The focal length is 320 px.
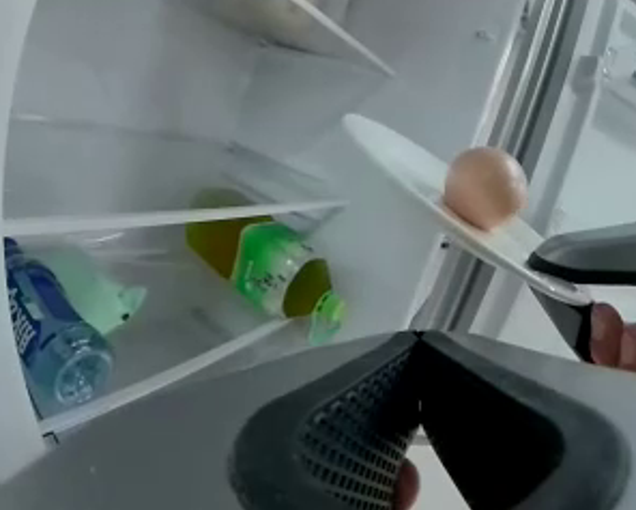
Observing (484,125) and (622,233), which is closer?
(622,233)

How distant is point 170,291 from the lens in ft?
2.071

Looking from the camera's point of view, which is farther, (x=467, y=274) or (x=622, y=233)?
(x=467, y=274)

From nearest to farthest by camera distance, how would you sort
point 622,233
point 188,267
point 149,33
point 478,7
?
point 622,233
point 478,7
point 149,33
point 188,267

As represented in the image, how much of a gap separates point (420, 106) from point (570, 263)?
34.6cm

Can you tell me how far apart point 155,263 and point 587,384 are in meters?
0.625

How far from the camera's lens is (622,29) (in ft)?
0.769

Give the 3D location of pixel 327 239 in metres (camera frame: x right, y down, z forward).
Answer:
(0.014, -0.023, 0.520)

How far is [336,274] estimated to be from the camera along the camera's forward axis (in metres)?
0.523

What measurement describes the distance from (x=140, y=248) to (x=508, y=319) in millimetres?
579

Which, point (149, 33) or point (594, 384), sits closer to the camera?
point (594, 384)

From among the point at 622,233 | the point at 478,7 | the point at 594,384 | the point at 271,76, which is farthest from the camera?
the point at 271,76

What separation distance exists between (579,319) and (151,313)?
0.657 m

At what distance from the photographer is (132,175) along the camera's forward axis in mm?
498

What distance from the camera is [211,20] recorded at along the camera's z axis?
0.446 m

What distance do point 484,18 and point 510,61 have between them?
0.074 metres

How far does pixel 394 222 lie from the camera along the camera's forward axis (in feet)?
1.482

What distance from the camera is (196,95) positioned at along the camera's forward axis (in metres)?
0.512

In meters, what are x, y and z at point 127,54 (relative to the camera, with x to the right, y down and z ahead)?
(-0.284, -0.255, 0.396)

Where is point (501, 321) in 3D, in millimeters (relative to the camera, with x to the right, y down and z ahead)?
(247, 104, 411)

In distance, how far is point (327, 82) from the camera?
470 millimetres

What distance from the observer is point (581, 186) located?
0.320 metres

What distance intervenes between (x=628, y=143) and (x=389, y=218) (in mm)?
370
